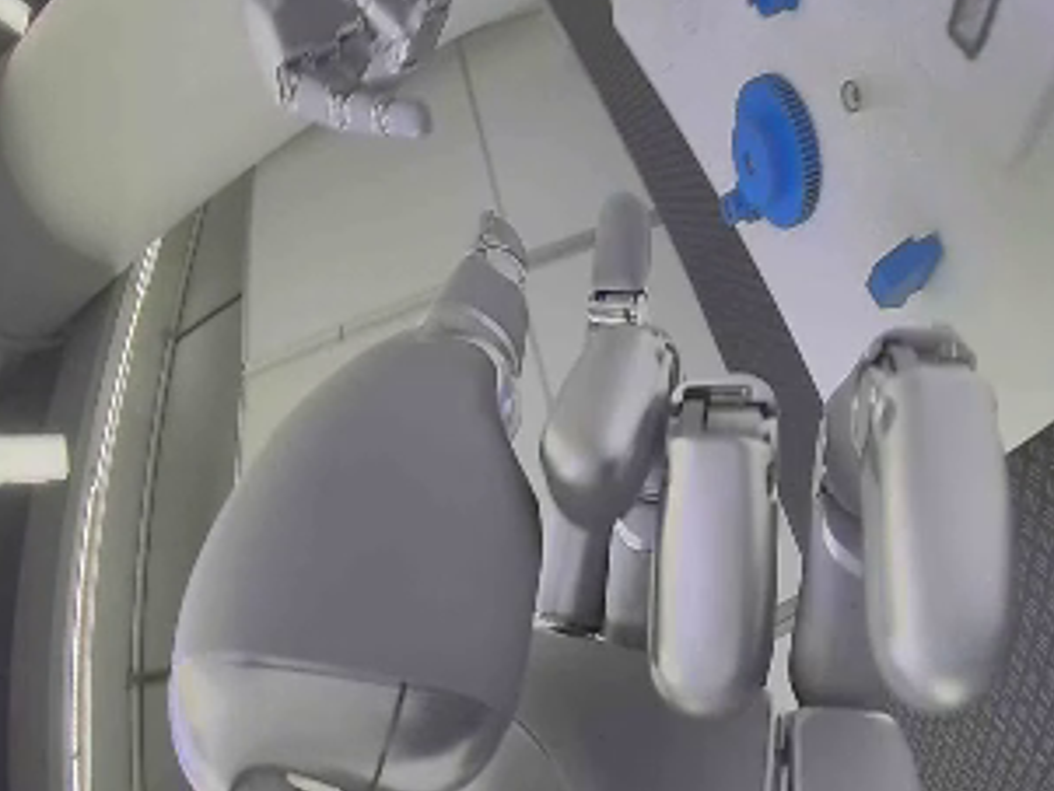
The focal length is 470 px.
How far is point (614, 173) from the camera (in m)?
1.182
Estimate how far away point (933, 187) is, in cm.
11.4
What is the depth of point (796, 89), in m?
0.177
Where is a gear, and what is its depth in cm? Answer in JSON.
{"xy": [779, 152], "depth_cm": 18.9}
